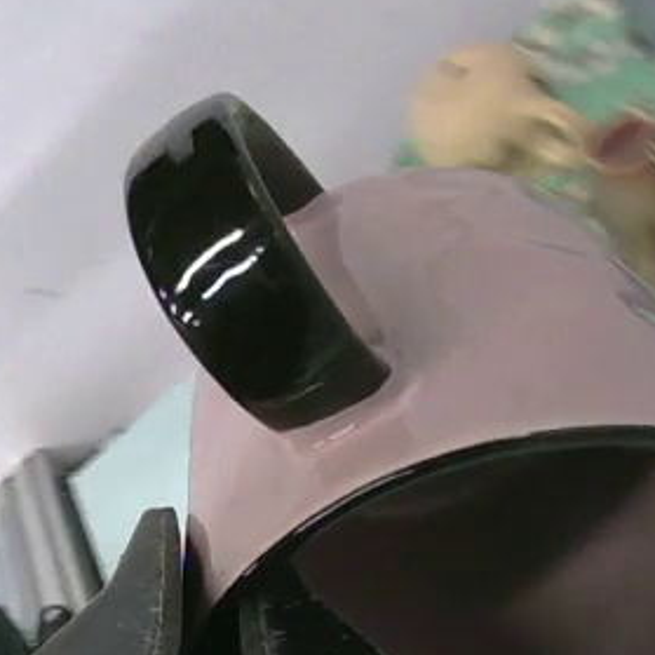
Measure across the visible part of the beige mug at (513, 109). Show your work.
Real size ~ 11.7 cm
Opposite edges: (413, 97), (583, 118)
Size in the image = sqrt((583 - 413)**2 + (118 - 97)**2) = 171 px
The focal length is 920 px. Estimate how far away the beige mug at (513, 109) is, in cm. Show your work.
Distance from the camera = focal length * real size / size in the image = 920 * 11.7 / 171 = 62.9 cm
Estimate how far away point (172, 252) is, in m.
0.095
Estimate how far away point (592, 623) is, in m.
0.159
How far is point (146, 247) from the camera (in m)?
0.097
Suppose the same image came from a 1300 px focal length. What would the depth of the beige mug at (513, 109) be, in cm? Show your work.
Distance from the camera = focal length * real size / size in the image = 1300 * 11.7 / 171 = 88.9 cm
